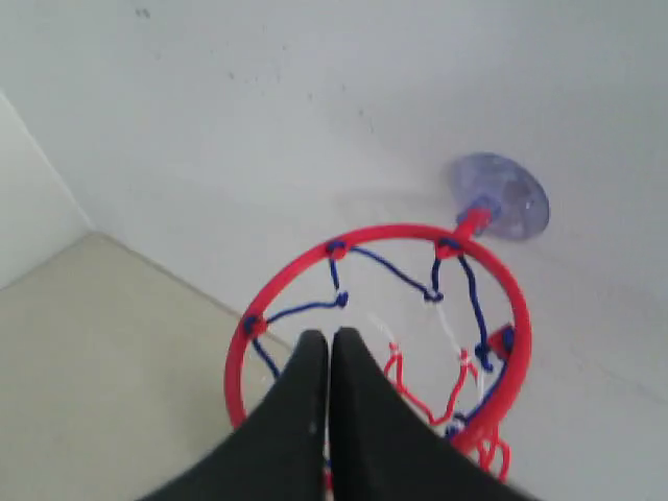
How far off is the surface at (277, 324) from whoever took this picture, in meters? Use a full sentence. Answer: The surface at (277, 324) is at a depth of 0.481 m.
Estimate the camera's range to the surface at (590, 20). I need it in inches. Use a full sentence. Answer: The estimated depth of the surface at (590, 20) from the camera is 5.9 in.
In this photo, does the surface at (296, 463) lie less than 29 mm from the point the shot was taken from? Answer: no
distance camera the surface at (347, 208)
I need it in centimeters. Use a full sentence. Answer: The surface at (347, 208) lies at roughly 28.9 cm from the camera.
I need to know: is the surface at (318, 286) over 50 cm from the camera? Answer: no
